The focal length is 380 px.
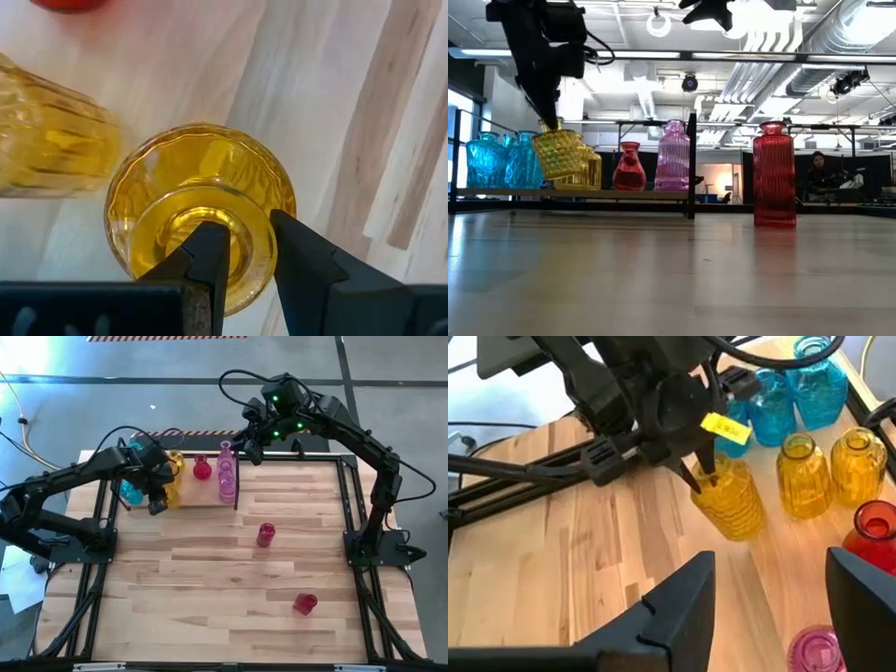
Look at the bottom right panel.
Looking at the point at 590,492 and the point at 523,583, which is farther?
the point at 590,492

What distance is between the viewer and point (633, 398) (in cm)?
32.7

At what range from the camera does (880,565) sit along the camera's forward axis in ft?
1.16

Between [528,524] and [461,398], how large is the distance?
2.32 m

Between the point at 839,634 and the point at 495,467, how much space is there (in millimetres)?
660

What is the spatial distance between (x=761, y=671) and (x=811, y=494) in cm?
21.4

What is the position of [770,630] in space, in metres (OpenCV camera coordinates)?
(0.120, 0.154, 0.454)

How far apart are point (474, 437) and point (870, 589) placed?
2585mm

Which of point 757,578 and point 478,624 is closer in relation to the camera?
point 757,578

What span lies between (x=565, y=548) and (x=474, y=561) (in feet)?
0.56

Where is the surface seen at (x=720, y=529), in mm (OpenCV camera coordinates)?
(58, 31, 452)

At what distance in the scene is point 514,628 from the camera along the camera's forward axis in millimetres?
599

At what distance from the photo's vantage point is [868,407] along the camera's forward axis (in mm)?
537

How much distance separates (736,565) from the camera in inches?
20.24

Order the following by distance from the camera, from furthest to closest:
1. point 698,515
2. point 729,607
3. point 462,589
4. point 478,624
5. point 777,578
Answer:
point 462,589
point 478,624
point 698,515
point 729,607
point 777,578

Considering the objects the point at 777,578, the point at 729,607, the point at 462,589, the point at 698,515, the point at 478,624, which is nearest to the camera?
the point at 777,578

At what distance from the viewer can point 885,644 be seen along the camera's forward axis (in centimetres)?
6.5

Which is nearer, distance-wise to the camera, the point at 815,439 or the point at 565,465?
the point at 815,439

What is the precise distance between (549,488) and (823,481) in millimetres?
484

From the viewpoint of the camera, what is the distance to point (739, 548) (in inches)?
20.65

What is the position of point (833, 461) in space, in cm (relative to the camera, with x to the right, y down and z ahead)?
(18.1, -4.8, 40.9)

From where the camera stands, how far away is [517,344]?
3.026ft

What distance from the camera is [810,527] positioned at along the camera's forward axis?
0.45 metres
